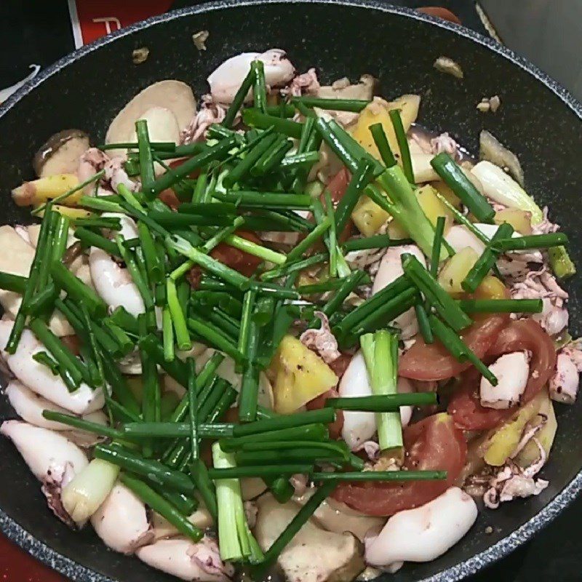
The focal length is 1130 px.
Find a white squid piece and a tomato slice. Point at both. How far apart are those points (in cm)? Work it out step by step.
White squid piece: at (422, 532), depth ~ 43.6 cm
Tomato slice: at (420, 456), depth ~ 44.9 cm
Offset in the image plane ~ 2.7 cm
Depth offset = 44.9 - 43.6 = 1.3 cm
Straight-line distance = sqrt(offset in the image plane**2 + depth offset**2) = sqrt(2.7**2 + 1.3**2) = 3.0 cm
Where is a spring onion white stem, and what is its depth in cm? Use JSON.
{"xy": [383, 382], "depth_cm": 44.7}
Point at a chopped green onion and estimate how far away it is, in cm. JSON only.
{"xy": [382, 475], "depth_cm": 43.6}
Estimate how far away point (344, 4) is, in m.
0.542
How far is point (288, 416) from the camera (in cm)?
43.7
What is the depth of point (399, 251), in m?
0.474
